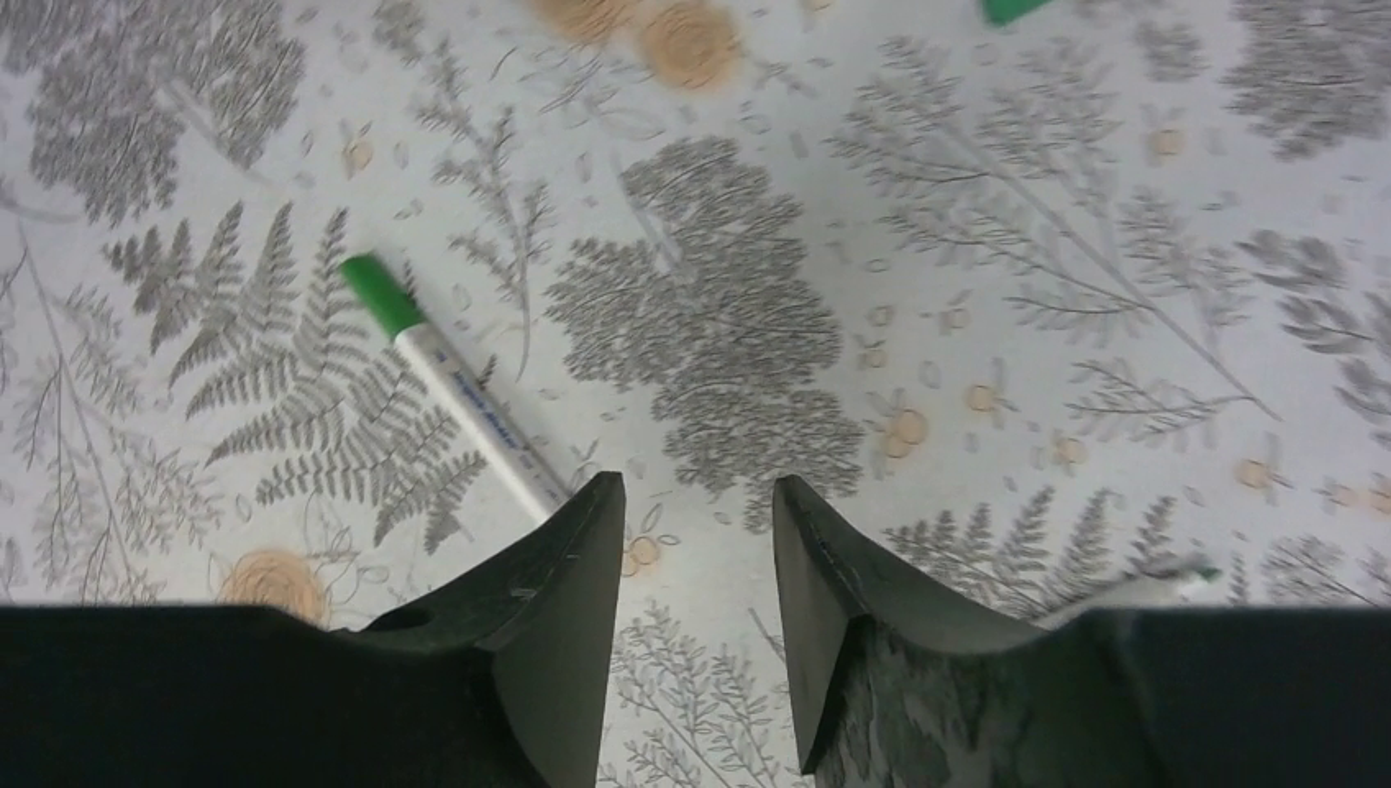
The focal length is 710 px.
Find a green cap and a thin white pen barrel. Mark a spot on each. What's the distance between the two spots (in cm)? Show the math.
Green cap: at (389, 302), depth ≈ 23.1 cm
Thin white pen barrel: at (504, 447), depth ≈ 23.4 cm
Difference across the image ≈ 6.0 cm
Depth difference = 23.4 - 23.1 = 0.3 cm
Total distance = √(difference across the image² + depth difference²) = √(6.0² + 0.3²) = 6.0 cm
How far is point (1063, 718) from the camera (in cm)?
3.6
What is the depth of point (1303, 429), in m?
0.220
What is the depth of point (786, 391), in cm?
23.1
